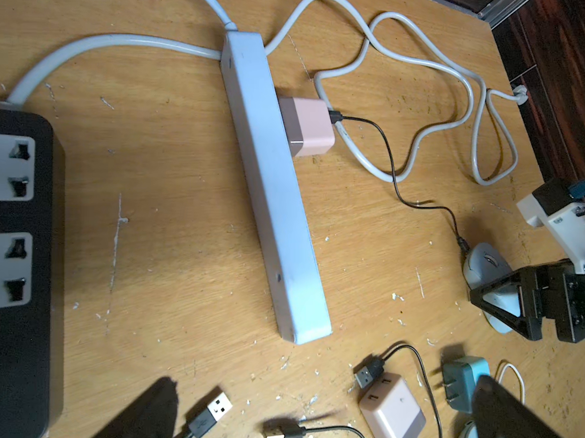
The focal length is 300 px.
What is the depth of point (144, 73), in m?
0.228
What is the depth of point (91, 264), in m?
0.185
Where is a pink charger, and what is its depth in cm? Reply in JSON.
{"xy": [306, 118], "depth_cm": 24.3}
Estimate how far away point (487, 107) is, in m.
0.505
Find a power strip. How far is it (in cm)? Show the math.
Pixel: (297, 293)
Endpoints: (236, 31), (308, 341)
Span in pixels = √((308 - 236)² + (341 - 31)²) = 318 px
True span ≈ 22.0 cm
Distance = focal length × true span / span in pixels = 300 × 22.0 / 318 = 20.8 cm
